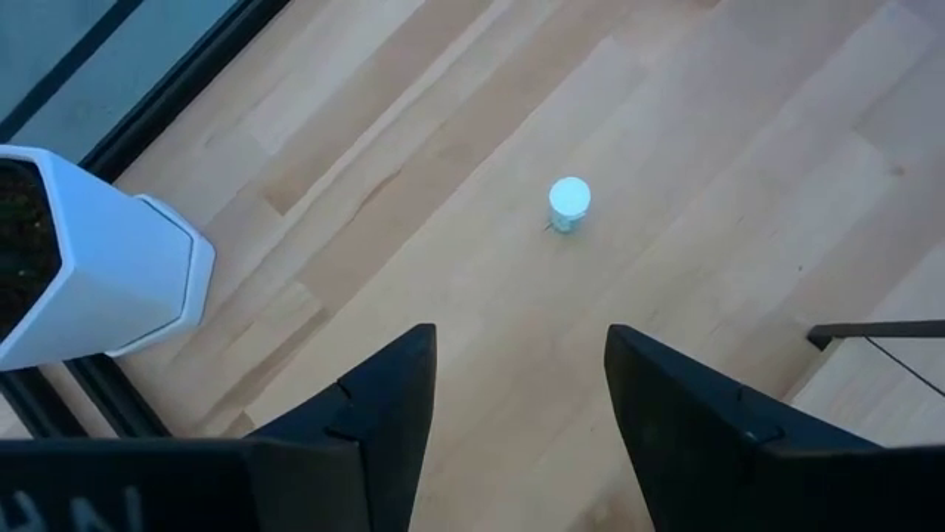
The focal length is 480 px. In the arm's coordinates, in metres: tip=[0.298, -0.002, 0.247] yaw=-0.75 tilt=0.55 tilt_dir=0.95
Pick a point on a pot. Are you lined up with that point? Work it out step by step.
Pot: at (102, 274)
Going straight down, the gripper lands at: (520, 363)
Gap right in the image ≈ -0.256 m
Gap up in the image ≈ 0.054 m
Image right, in the arm's axes = (cos(yaw), sin(yaw)) = (cos(-0.75), sin(-0.75)) = (0.732, -0.682)
Image up, in the arm's axes = (-sin(yaw), cos(yaw)) = (0.682, 0.732)
Move = gap right × image right + gap up × image up = -0.256 × (0.732, -0.682) + 0.054 × (0.682, 0.732) = (-0.151, 0.214) m
New position = tip + move = (0.298, -0.002) + (-0.151, 0.214) = (0.147, 0.212) m
Distance to move = √((-0.151)² + 0.214²) = 0.262 m
Lined up (within 0.02 m)? 0.262 ≥ 0.02, so no
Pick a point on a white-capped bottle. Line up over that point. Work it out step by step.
White-capped bottle: at (569, 203)
Going straight down, the gripper lands at: (520, 363)
Gap right in the image ≈ 0.034 m
Gap up in the image ≈ 0.103 m
Image right, in the arm's axes = (cos(yaw), sin(yaw)) = (cos(-0.75), sin(-0.75)) = (0.732, -0.682)
Image up, in the arm's axes = (-sin(yaw), cos(yaw)) = (0.682, 0.732)
Move = gap right × image right + gap up × image up = 0.034 × (0.732, -0.682) + 0.103 × (0.682, 0.732) = (0.095, 0.052) m
New position = tip + move = (0.298, -0.002) + (0.095, 0.052) = (0.393, 0.050) m
Distance to move = √(0.095² + 0.052²) = 0.108 m
Lined up before moving (within 0.02 m)? 0.108 ≥ 0.02, so no
